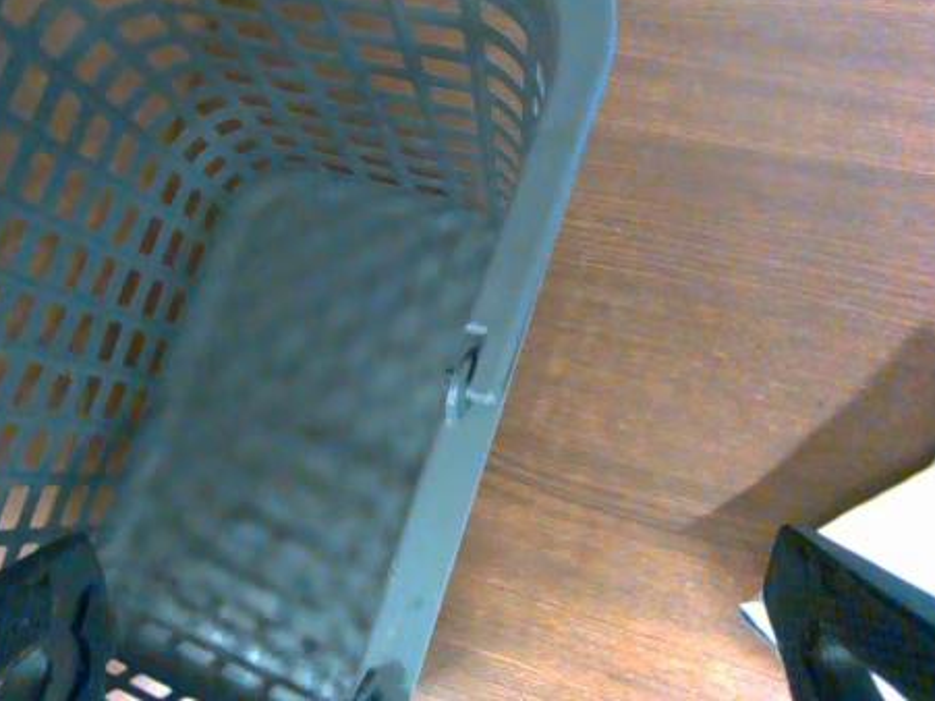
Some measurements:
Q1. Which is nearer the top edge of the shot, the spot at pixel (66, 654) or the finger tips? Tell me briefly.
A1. The finger tips are closer to the top edge than the spot at pixel (66, 654).

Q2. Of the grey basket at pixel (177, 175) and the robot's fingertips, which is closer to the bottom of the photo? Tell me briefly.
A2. The robot's fingertips are nearer the bottom of the photo than the grey basket at pixel (177, 175).

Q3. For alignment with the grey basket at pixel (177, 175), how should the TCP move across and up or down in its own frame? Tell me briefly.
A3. The gripper should go 17.8 centimetres left and 3.5 centimetres down.

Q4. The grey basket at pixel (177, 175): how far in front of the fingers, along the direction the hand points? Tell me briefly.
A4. The grey basket at pixel (177, 175) is 38.5 centimetres ahead.

